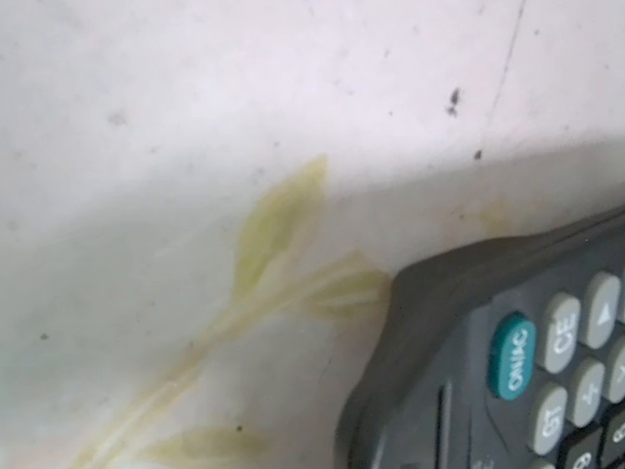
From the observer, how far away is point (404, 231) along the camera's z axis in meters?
0.118

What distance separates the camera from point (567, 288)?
4.60 inches

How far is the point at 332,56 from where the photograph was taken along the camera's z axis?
98mm

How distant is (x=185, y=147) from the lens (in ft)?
0.309

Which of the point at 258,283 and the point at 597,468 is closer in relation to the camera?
the point at 258,283

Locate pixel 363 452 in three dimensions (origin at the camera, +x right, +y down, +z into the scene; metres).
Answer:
(0.008, 0.031, 0.085)

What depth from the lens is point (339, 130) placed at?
0.104 metres

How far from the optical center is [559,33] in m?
0.116

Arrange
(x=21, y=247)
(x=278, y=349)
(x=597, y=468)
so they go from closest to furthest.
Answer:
(x=21, y=247), (x=278, y=349), (x=597, y=468)

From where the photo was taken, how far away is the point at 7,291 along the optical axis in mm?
92

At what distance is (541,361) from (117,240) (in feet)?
0.286

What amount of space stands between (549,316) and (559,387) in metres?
0.019

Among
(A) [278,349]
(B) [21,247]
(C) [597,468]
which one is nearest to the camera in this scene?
(B) [21,247]

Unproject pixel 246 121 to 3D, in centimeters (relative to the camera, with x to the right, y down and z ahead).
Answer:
(-1.1, -1.8, 9.7)

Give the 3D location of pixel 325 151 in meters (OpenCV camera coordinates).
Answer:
(0.003, -0.014, 0.104)

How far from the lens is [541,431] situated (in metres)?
0.122

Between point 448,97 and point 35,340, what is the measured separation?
0.085m

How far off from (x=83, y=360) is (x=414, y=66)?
7.7 cm

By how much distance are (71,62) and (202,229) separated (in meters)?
0.032

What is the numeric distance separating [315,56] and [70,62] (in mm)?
38

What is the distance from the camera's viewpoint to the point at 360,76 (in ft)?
0.333

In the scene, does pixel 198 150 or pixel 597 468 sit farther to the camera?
pixel 597 468
